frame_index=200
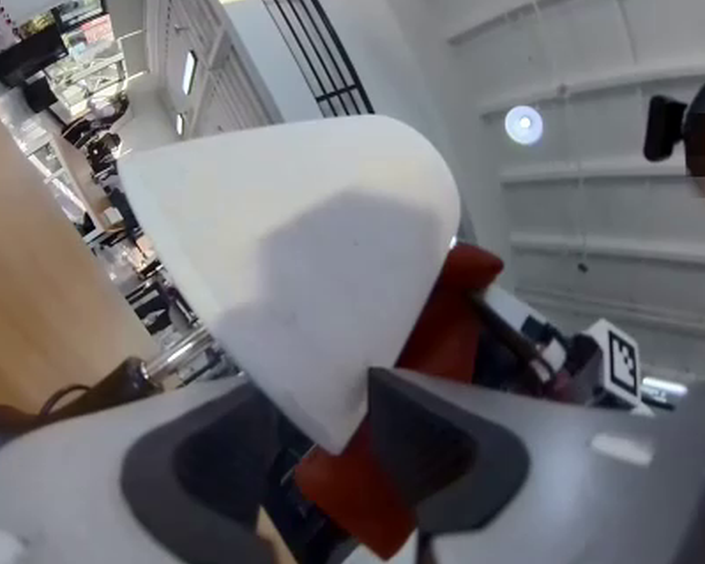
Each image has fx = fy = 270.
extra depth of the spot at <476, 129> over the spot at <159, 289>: 2.2 m
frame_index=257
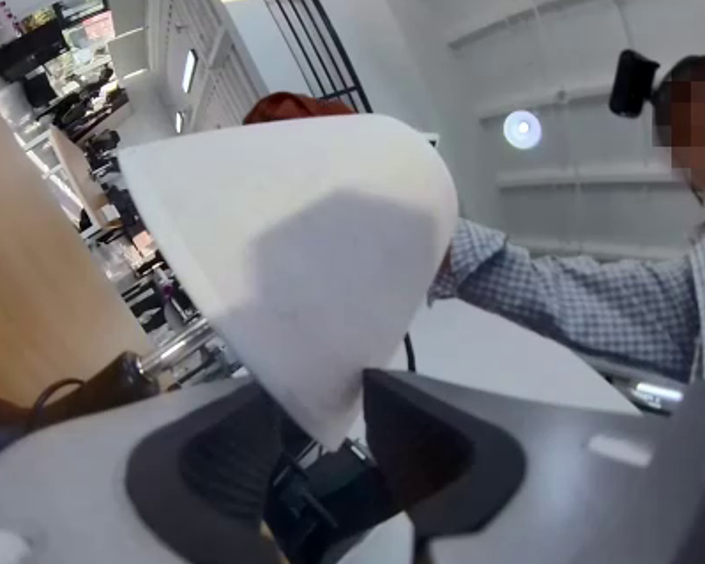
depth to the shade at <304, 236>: 0.1 m
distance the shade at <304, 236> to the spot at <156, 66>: 6.4 m
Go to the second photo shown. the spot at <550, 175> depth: 3.8 m
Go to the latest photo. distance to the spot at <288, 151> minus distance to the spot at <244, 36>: -1.6 m
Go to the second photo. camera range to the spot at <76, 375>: 0.2 m
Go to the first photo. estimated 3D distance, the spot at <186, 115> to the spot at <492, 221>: 6.1 m
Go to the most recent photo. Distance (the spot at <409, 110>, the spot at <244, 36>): 2.4 m
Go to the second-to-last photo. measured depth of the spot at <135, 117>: 3.7 m
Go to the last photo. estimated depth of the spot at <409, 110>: 3.2 m
